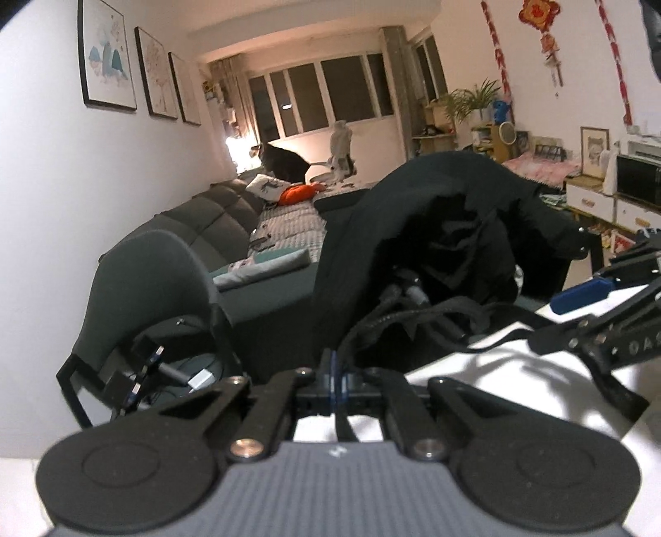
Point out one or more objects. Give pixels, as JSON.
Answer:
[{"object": "red hanging ornament", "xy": [541, 12]}]

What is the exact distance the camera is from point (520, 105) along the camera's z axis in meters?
2.130

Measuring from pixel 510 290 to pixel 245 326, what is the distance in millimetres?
661

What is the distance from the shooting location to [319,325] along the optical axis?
56.7cm

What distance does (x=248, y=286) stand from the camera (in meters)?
0.883

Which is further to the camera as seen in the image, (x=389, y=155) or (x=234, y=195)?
(x=389, y=155)

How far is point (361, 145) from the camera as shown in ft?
13.657

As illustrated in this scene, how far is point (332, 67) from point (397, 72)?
3.127ft

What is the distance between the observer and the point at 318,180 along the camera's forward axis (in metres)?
3.442

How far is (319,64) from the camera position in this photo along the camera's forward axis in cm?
366.3

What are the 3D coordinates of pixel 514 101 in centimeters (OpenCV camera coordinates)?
(166.5, -173.5, 219.2)

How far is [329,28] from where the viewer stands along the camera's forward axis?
287.6 centimetres

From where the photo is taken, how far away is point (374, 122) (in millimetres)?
4076

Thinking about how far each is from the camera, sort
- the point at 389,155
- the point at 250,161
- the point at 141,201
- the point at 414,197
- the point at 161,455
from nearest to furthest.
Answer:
1. the point at 161,455
2. the point at 414,197
3. the point at 141,201
4. the point at 250,161
5. the point at 389,155

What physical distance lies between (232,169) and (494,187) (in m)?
3.273

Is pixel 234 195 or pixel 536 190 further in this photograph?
pixel 234 195

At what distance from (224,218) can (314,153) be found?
2.815m

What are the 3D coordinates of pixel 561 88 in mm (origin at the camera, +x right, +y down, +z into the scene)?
(1774, -1563, 1583)
